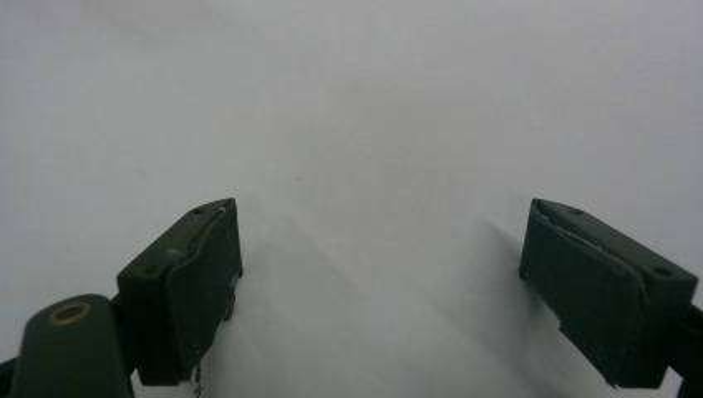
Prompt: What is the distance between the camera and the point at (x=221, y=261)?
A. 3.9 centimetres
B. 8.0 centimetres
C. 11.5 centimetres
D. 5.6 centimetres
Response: B. 8.0 centimetres

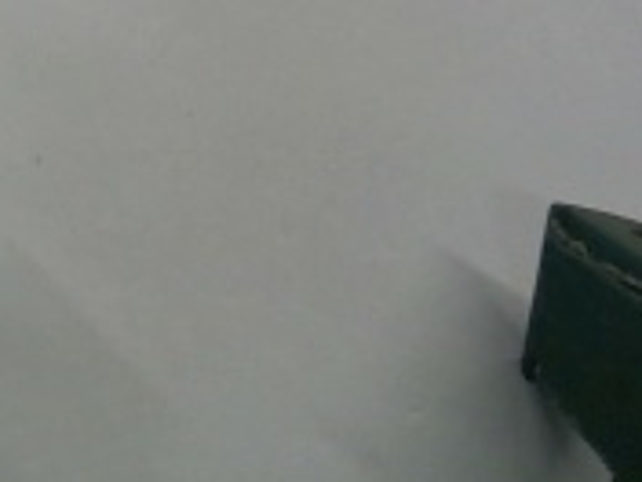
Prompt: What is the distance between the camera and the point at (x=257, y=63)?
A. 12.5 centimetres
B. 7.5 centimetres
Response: A. 12.5 centimetres

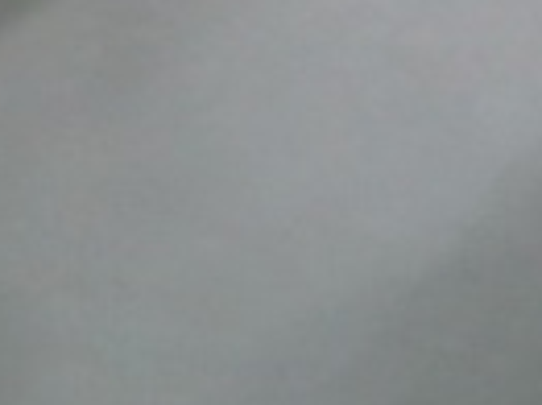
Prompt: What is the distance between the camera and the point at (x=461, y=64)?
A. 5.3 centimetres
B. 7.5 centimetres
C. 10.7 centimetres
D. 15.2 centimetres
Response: C. 10.7 centimetres

